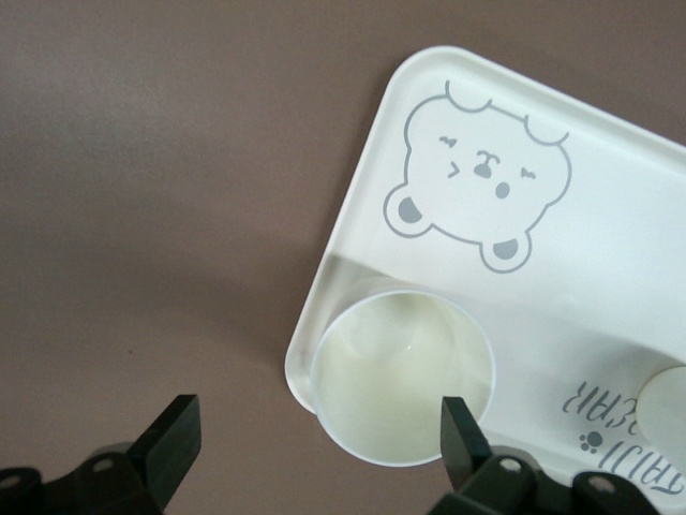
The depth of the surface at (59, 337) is 246 mm.
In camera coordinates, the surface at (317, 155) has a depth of 238 mm.
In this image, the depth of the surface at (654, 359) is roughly 263 mm.
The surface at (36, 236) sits 237 mm from the camera.
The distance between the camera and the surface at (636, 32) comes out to 235 mm.
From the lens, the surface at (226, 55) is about 228 mm away.
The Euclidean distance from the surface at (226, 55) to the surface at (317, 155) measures 73 mm.
